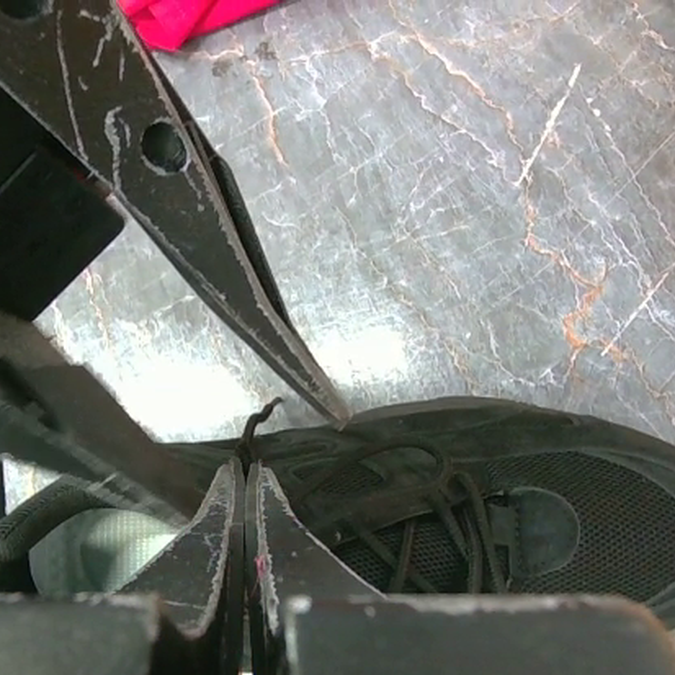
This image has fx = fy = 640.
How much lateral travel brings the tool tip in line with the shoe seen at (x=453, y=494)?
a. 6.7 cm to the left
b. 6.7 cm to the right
b. 6.7 cm to the right
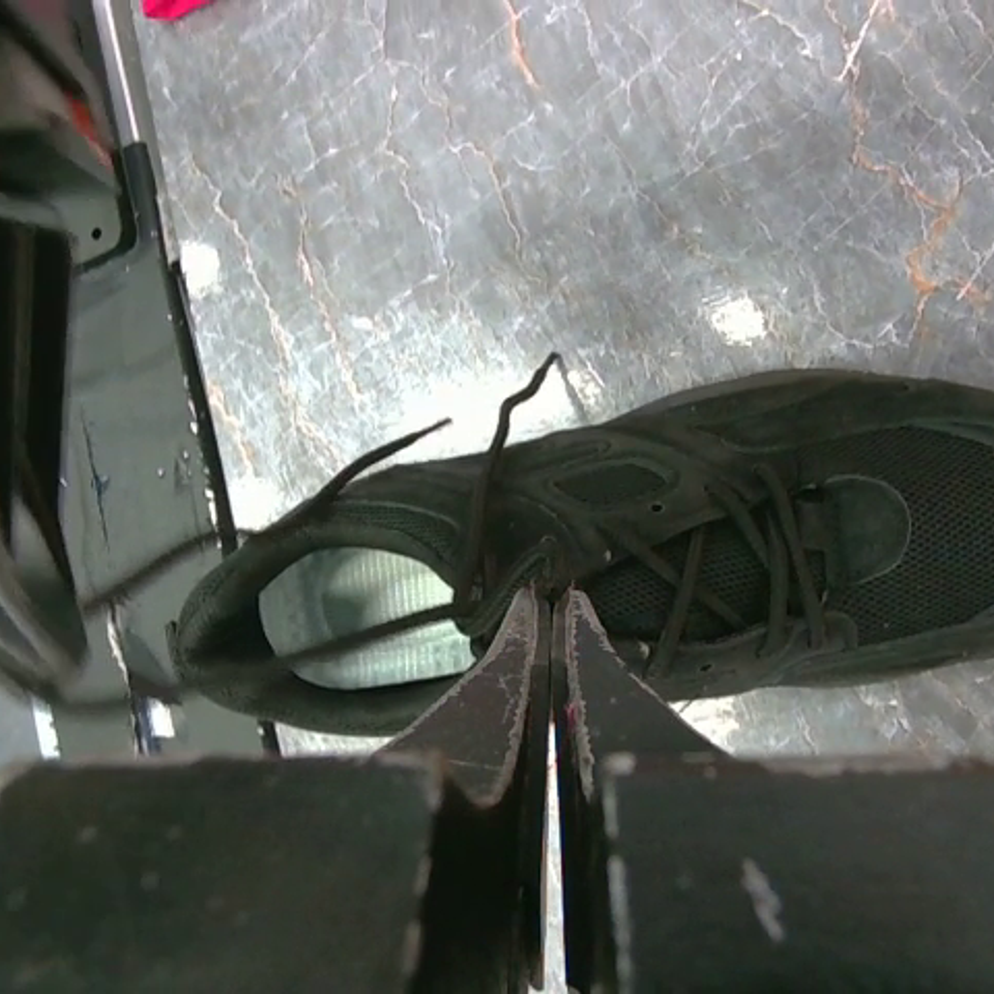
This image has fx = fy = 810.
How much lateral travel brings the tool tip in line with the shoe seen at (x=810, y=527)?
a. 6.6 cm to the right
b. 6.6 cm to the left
a. 6.6 cm to the right
